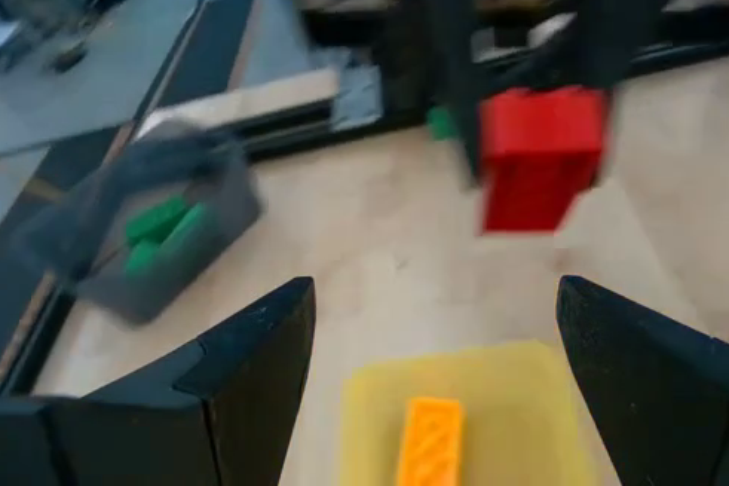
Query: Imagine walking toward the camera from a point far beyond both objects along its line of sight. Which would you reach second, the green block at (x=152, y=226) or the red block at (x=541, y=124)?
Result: the red block
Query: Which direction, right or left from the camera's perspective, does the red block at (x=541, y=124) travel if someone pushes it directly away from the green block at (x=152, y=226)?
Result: right
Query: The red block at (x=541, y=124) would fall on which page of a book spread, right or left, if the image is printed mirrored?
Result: left
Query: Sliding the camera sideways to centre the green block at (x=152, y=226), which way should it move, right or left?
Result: left
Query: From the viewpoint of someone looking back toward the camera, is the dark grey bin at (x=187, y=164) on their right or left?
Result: right
